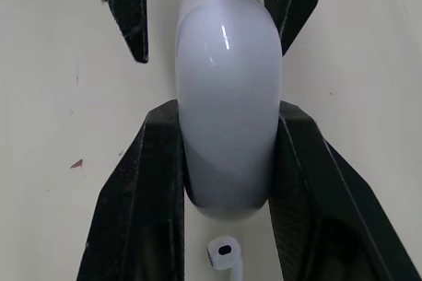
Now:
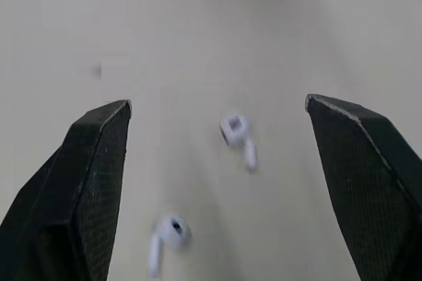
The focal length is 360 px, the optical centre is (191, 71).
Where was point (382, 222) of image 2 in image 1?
on the gripper
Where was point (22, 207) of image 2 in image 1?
on the gripper
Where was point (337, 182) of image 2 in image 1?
on the gripper
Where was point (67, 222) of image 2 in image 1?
on the gripper
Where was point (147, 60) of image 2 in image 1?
hidden
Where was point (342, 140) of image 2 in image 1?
on the gripper
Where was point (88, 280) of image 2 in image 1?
on the gripper
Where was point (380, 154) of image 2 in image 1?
on the gripper
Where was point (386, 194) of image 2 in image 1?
on the gripper
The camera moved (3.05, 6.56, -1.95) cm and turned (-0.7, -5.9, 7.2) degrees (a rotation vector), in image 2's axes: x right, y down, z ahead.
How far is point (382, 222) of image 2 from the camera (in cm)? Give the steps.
Match in image 1: it moves with the camera, so can't triangulate
Depth by eye ≈ 6.6 cm
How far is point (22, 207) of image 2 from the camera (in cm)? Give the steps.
Match in image 1: it moves with the camera, so can't triangulate
Depth by eye ≈ 6.2 cm
